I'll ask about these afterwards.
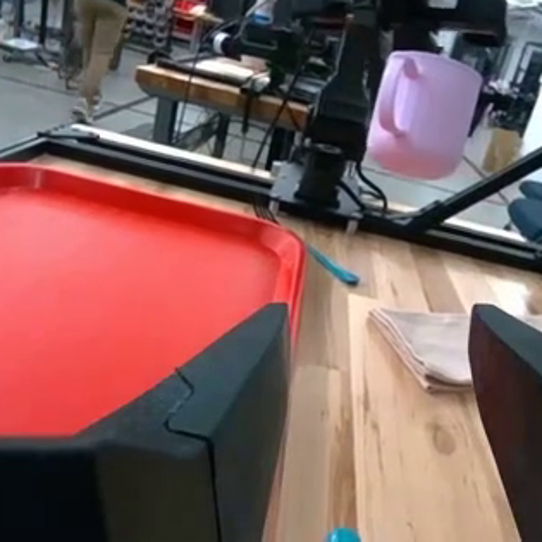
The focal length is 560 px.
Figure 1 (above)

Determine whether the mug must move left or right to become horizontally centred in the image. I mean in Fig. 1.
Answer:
left
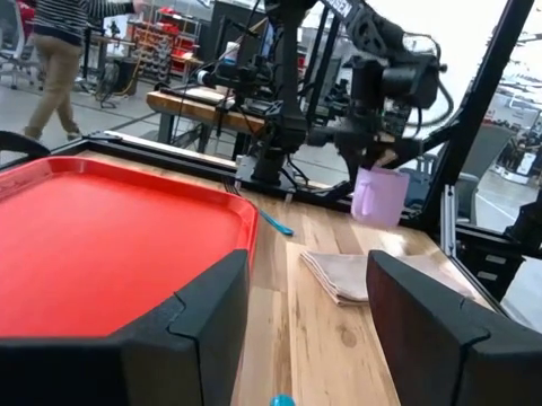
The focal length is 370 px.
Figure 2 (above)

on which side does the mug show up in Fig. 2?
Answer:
right
